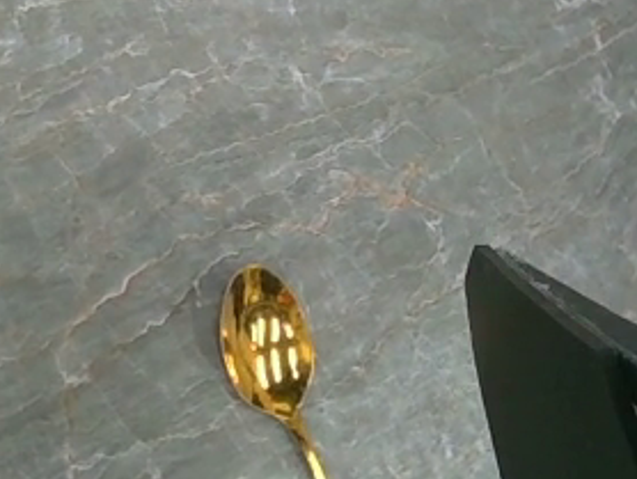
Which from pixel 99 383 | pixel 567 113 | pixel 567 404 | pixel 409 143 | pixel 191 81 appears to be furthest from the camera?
pixel 567 113

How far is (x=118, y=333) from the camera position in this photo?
389mm

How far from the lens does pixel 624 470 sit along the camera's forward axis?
9.7 centimetres

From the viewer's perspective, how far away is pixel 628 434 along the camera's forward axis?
9.6 cm

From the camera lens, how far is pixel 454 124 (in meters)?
0.484

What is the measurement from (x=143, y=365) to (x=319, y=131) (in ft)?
0.485

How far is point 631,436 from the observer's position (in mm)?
95

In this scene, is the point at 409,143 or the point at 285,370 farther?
the point at 409,143

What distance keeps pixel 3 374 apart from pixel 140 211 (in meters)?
0.094

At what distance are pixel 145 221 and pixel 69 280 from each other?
0.146 ft

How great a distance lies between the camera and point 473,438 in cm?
43.6

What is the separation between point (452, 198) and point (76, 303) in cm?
19.9

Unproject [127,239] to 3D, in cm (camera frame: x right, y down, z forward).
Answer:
(-8.7, 0.0, 40.2)

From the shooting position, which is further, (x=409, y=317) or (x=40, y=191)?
(x=409, y=317)

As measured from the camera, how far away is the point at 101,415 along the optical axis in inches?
14.83

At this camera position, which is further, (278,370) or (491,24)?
(491,24)

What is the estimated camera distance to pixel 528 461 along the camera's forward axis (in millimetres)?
126

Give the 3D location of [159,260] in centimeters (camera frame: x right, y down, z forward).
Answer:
(-7.2, 0.9, 40.4)

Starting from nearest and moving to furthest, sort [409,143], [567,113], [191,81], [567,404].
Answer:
[567,404], [191,81], [409,143], [567,113]

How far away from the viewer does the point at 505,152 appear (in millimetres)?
491

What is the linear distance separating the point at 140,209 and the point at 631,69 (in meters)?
0.307

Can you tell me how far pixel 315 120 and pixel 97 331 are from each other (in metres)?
0.153

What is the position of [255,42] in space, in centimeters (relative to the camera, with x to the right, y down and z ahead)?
(-3.3, -10.1, 45.5)
